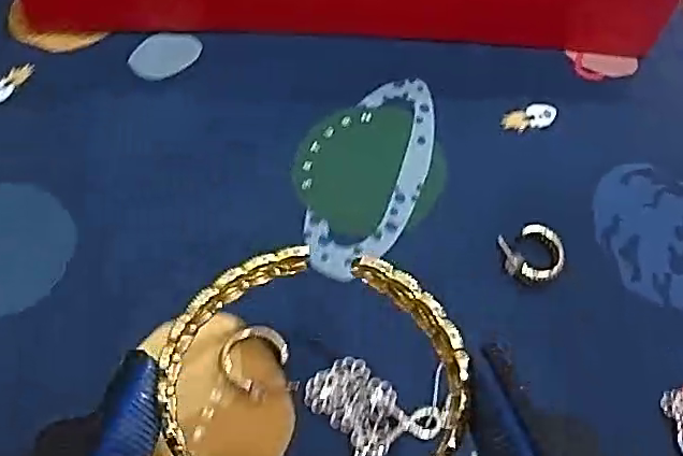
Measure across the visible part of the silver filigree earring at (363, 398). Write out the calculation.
Actual span: about 2.7 cm
Endpoints: (333, 363), (399, 440)
Apparent span = sqrt((399 - 333)^2 + (440 - 363)^2) = 101 px
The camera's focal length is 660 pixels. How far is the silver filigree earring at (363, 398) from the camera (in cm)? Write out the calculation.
Depth = focal length * actual span / apparent span = 660 * 2.7 / 101 = 17.6 cm
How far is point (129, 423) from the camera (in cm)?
10.0
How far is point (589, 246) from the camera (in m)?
0.195
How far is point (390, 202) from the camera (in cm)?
19.7
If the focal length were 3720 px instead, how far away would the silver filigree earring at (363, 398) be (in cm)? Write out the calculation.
Depth = focal length * actual span / apparent span = 3720 * 2.7 / 101 = 99.4 cm
